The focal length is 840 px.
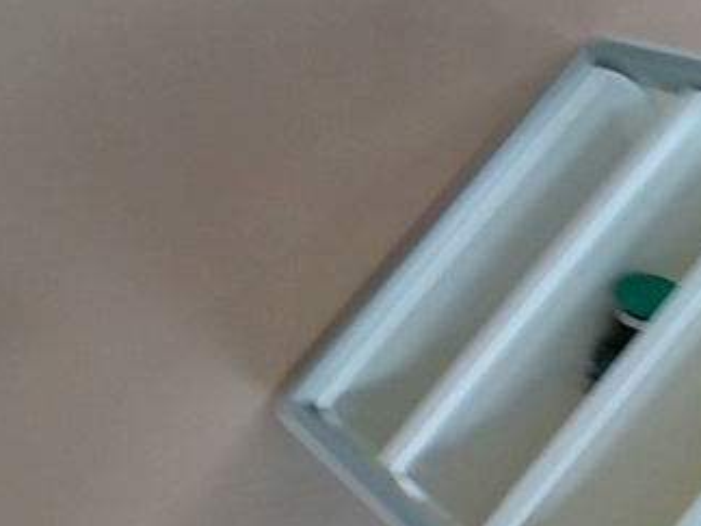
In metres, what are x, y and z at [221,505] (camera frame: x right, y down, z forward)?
(-0.077, 0.145, 0.490)

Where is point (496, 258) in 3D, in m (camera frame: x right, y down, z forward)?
(0.085, -0.002, 0.497)

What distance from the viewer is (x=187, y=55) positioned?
0.37 meters

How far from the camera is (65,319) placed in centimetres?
38.2

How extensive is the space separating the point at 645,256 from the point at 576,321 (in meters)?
0.06

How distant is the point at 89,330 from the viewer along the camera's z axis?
39.1cm

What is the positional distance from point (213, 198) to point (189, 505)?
189mm

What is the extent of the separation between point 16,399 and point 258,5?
8.33 inches

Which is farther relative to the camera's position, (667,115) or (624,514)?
(667,115)

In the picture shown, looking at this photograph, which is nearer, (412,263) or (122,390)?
(122,390)

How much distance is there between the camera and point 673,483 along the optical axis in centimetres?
37.0

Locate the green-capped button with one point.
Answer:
[643, 299]

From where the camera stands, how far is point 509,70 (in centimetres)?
48.0

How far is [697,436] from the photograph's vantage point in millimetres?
376

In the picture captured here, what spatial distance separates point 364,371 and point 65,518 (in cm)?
18.0

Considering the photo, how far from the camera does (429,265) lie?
18.57 inches

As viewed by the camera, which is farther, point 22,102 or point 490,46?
point 490,46

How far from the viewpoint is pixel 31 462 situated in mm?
401
